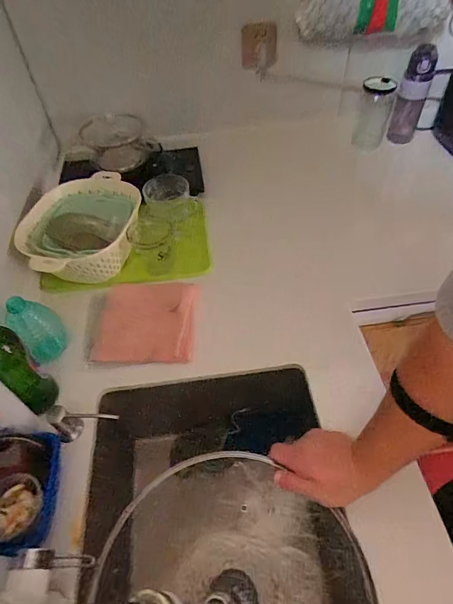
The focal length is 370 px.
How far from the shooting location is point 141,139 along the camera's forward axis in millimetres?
1025

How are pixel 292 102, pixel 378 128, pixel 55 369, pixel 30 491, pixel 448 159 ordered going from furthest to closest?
pixel 448 159 → pixel 378 128 → pixel 292 102 → pixel 55 369 → pixel 30 491

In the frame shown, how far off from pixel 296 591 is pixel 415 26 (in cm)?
117.3

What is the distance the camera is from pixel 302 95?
3.168 feet

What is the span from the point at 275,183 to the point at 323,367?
676 millimetres

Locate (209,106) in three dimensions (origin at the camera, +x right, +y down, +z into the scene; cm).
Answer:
(-4.5, -51.0, 96.6)

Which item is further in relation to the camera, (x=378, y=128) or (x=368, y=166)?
(x=368, y=166)

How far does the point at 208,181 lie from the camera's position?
4.286ft

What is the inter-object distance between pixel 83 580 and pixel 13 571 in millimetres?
103

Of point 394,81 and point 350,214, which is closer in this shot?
point 394,81

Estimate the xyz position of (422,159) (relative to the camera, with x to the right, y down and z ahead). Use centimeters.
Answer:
(63.6, -46.1, 120.1)

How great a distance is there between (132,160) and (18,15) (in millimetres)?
356

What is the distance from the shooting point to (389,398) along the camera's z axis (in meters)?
0.459

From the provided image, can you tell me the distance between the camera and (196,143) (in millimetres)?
1090

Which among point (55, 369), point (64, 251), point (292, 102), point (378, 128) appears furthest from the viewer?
point (378, 128)

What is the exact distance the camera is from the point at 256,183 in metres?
1.315

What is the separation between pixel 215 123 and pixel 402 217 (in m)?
0.790

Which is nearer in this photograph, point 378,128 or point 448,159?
point 378,128

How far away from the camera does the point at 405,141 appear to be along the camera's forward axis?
112.6 cm

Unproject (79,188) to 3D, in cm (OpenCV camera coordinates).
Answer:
(-32.5, -25.3, 82.1)

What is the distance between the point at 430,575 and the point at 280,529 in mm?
302

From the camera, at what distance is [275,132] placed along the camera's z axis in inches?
41.25

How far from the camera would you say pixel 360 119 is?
1.059m
